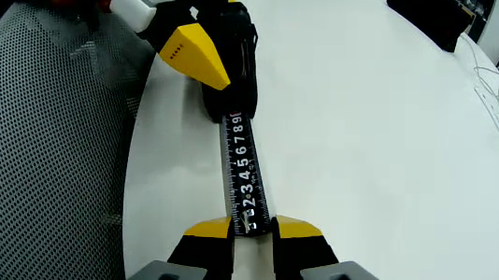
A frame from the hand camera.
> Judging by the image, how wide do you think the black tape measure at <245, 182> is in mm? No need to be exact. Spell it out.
twenty-two millimetres
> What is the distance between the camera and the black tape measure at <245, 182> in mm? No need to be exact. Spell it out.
one hundred thirty-one millimetres
